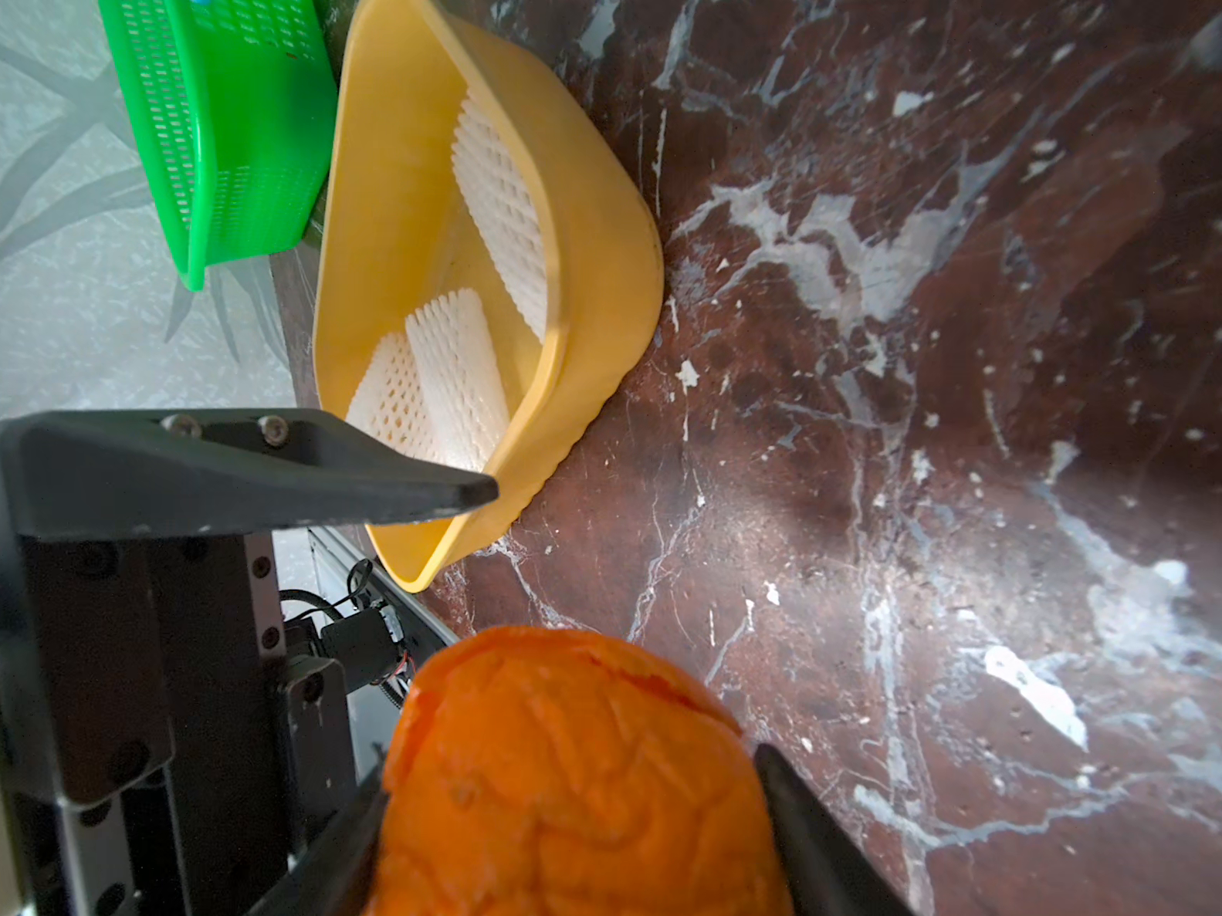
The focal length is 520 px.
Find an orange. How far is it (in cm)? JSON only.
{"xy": [572, 782], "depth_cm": 6.8}
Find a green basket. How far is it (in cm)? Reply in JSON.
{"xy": [221, 65], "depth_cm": 29.9}
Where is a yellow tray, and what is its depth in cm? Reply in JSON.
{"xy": [402, 245], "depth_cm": 28.4}
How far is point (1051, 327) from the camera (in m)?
0.120
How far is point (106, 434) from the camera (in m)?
0.091
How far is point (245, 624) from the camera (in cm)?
14.0
